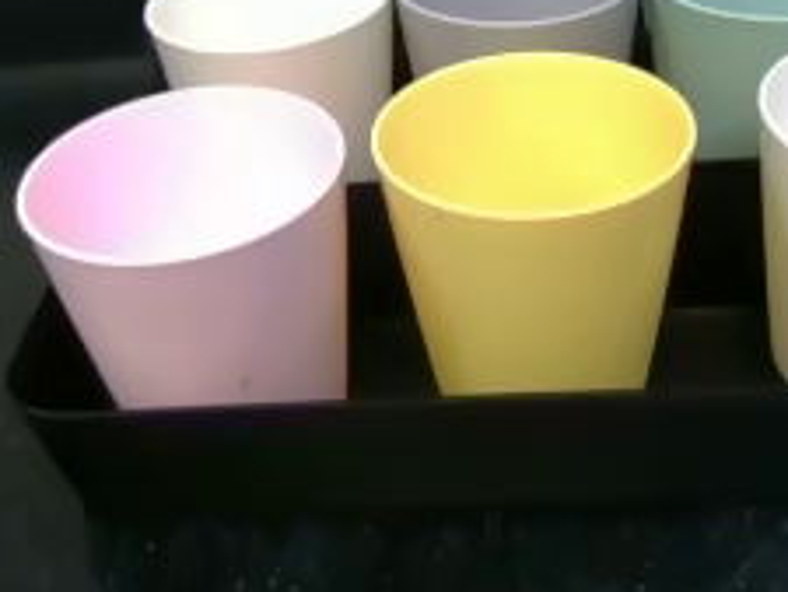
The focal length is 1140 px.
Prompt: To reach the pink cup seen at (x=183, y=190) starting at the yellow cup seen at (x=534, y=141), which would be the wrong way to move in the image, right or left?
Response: right

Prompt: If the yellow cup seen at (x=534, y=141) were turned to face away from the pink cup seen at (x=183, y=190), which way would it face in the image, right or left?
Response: right

